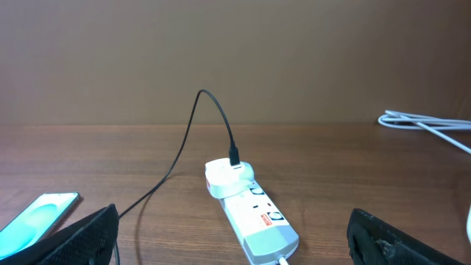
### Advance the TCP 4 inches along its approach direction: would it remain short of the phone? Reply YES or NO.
YES

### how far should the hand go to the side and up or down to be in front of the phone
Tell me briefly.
Just 11.2 inches left and 7.4 inches down.

